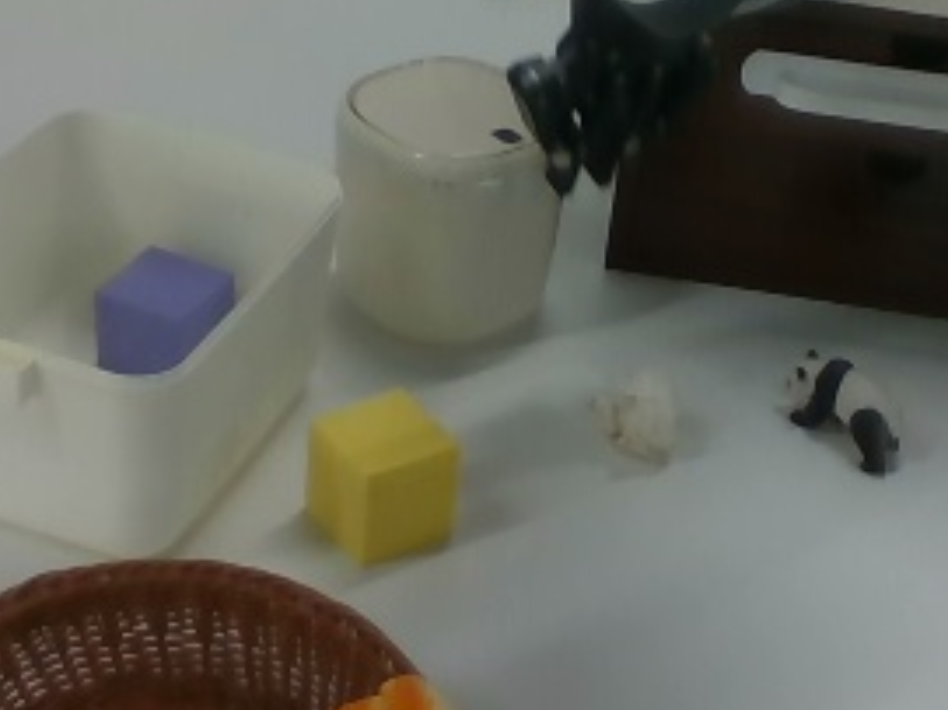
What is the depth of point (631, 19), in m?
1.098
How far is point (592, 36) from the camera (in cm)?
111.8
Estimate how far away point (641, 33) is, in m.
1.104
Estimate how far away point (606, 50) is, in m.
1.136
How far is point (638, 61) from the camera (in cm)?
115.6
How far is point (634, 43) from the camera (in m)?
1.109
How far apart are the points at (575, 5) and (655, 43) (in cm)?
4.9
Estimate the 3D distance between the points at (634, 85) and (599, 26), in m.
0.070
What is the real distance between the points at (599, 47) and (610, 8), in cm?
3.4
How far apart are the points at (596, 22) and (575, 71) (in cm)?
3.6
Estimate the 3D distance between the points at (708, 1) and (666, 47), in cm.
20.4
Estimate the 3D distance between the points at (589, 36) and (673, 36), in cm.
4.4
